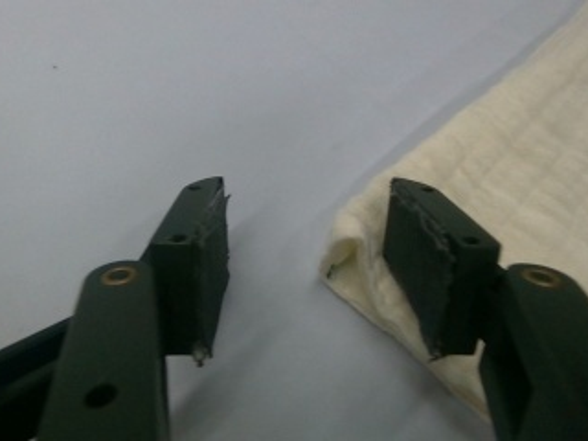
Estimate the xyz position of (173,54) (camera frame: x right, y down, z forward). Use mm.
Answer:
(-46, -64, 152)

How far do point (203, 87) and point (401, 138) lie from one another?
0.238 feet

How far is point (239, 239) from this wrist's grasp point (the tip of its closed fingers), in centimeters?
2.2

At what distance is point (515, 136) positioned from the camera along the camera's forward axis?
0.131 meters

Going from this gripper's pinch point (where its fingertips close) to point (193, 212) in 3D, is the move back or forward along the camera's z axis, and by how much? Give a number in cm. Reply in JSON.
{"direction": "back", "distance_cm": 3.1}

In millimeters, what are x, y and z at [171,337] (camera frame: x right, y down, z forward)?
(-23, 22, 75)

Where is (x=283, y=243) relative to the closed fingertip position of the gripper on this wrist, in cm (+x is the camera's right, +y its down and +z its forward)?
(-0.9, -0.1, 0.0)

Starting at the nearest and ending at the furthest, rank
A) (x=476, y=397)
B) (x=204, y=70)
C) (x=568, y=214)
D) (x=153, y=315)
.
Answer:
(x=153, y=315) → (x=476, y=397) → (x=568, y=214) → (x=204, y=70)

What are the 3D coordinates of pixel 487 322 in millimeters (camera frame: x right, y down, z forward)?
(35, 18, 73)

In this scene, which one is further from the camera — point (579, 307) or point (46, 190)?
point (46, 190)

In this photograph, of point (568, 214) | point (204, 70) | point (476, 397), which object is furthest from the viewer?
point (204, 70)

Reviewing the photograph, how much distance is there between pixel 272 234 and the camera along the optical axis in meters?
0.116

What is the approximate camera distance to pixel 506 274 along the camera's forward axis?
0.070 meters

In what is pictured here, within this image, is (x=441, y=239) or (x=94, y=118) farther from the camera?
(x=94, y=118)

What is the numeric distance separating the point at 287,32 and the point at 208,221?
0.108 metres

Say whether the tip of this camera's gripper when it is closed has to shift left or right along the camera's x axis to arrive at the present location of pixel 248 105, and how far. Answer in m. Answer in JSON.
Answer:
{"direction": "left", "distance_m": 0.022}

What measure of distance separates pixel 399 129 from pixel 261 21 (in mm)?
75

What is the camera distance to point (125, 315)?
0.062 meters

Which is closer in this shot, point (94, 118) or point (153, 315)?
point (153, 315)

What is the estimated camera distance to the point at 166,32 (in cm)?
15.8

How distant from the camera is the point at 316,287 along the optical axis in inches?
4.25

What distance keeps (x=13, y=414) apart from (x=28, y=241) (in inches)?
2.76

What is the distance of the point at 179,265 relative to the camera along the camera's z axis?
72 mm

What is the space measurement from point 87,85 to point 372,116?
10.4cm

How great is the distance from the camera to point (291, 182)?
0.124 metres

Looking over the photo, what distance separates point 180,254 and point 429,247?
1.87 inches

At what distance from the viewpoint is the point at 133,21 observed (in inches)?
6.36
